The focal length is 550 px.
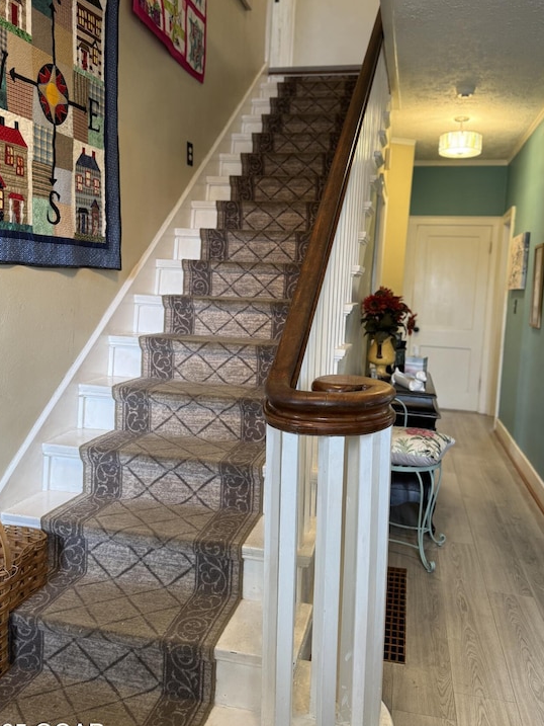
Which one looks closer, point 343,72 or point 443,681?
point 443,681

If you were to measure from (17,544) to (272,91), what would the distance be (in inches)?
147

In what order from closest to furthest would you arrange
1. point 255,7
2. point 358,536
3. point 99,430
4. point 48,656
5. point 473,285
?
point 358,536 → point 48,656 → point 99,430 → point 255,7 → point 473,285

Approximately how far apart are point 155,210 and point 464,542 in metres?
2.33

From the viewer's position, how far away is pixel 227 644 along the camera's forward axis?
57.3 inches

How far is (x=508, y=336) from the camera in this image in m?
4.97

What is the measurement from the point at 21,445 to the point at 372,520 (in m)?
1.34

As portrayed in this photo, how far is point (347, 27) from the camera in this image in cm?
510

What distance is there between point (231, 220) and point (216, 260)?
35 centimetres

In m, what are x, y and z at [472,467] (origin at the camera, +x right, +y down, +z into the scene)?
(1.49, 0.77, 4.10)

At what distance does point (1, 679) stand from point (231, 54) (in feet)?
11.9

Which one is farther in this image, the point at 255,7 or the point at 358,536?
the point at 255,7

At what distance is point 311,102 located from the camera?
3902 mm

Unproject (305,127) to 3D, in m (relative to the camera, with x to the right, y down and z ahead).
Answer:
(0.23, -1.59, 3.65)

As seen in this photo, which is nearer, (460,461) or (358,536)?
(358,536)

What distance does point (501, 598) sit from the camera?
7.82ft

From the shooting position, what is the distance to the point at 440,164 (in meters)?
5.51

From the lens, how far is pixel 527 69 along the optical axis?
305cm

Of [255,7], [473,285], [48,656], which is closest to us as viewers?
[48,656]

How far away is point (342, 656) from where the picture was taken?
1.23 meters

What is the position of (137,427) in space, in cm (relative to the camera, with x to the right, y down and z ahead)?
(-54, 26, 221)

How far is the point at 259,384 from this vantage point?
2328mm

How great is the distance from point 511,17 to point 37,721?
3.19 metres
